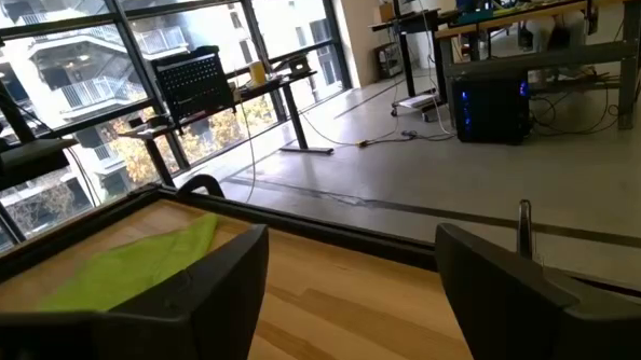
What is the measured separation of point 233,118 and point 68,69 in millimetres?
1500

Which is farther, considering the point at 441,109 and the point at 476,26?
the point at 441,109

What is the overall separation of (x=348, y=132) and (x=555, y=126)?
5.854 feet

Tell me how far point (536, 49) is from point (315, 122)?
2292 millimetres

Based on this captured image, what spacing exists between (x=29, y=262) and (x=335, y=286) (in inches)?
24.38

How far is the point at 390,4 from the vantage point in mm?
3384

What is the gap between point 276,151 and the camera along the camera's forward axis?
3.58m

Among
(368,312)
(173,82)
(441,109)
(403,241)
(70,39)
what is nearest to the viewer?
(368,312)

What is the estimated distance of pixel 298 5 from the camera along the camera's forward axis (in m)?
4.16

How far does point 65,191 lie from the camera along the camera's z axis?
2.63 metres

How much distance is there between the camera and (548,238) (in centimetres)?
149.8

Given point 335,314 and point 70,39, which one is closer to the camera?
point 335,314

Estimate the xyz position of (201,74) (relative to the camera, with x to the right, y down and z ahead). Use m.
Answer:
(-0.792, -0.698, 2.312)

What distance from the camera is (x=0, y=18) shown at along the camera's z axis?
7.772 feet

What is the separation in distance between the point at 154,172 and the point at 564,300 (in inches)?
134.70

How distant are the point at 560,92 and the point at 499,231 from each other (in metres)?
1.37

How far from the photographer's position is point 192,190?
2.326 feet

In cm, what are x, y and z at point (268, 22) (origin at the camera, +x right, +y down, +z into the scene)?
(-58.4, -175.8, 387.3)

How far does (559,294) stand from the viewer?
0.209 ft

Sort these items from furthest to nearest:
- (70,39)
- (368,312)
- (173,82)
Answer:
(70,39)
(173,82)
(368,312)

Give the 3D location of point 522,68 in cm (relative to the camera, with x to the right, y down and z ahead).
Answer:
(134.7, -74.4, 231.2)

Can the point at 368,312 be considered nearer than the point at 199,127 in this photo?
Yes

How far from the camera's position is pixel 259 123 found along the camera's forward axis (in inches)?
158.03
